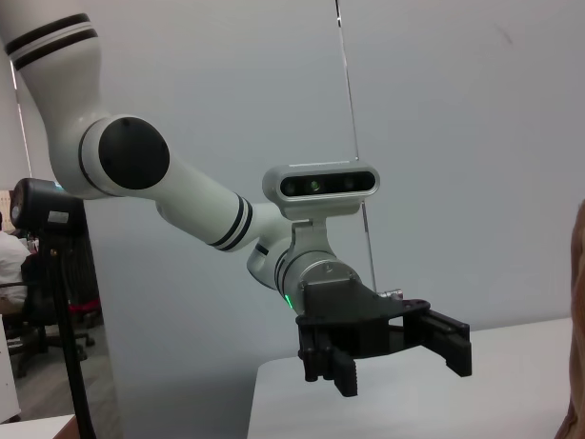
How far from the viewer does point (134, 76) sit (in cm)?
90.7

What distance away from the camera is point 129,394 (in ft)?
3.142

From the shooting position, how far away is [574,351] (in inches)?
14.81

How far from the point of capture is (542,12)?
873mm

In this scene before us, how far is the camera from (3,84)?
4.385 metres

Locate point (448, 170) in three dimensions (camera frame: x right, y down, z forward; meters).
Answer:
(0.246, -0.077, 0.911)

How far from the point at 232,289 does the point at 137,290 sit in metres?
0.153

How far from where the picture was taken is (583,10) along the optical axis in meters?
0.870

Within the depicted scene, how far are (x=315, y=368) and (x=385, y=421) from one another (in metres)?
0.316

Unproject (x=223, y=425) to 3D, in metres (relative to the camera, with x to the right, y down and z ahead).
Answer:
(-0.113, 0.339, 0.958)

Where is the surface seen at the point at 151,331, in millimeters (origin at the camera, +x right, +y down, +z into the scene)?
(-228, 183, 944)

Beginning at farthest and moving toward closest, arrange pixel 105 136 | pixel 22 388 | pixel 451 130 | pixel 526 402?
1. pixel 22 388
2. pixel 451 130
3. pixel 526 402
4. pixel 105 136

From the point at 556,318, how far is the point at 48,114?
2.652 feet

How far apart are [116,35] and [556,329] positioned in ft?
2.693

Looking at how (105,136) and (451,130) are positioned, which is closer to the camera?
(105,136)

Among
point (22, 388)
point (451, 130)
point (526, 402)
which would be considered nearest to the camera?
point (526, 402)

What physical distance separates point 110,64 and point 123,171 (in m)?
0.484

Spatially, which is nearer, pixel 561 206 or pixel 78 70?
pixel 78 70

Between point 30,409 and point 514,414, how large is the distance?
248.7 centimetres

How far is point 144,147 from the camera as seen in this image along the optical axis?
1.622 ft

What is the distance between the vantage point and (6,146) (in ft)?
14.052

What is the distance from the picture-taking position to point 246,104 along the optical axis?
90.9cm

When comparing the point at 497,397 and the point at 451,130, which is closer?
the point at 497,397
